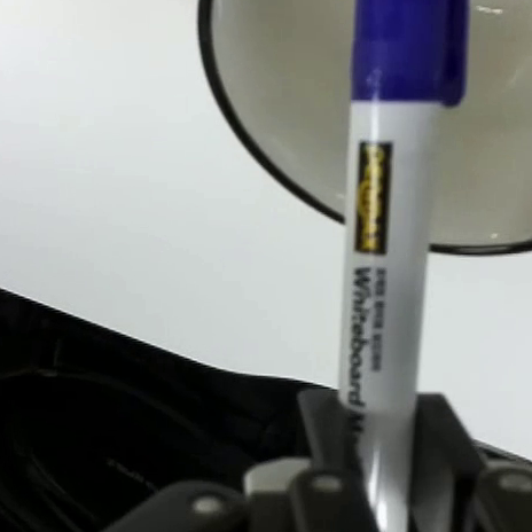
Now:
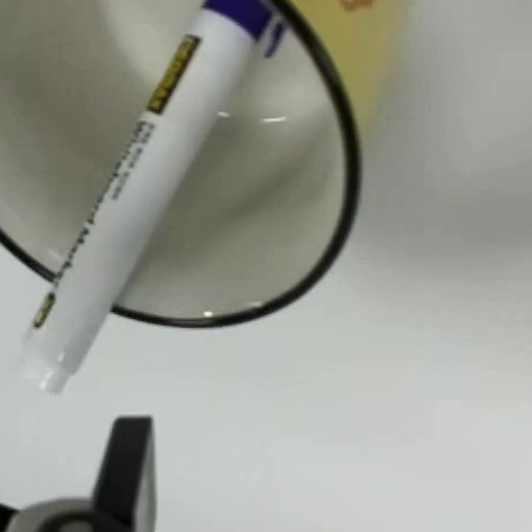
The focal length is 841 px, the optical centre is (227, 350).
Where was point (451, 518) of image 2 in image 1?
out of view
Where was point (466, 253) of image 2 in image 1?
out of view
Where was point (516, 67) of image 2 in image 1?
out of view
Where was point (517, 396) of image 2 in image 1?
out of view
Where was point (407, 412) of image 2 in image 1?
out of view
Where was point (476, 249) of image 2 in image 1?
out of view
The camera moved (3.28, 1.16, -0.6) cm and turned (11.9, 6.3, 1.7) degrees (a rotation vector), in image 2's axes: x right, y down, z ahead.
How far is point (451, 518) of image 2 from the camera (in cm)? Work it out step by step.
Match in image 1: out of view, so can't triangulate
Depth by eye ≈ 37.3 cm
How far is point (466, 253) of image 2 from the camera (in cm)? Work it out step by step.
Match in image 1: out of view, so can't triangulate
Depth by eye ≈ 27.1 cm
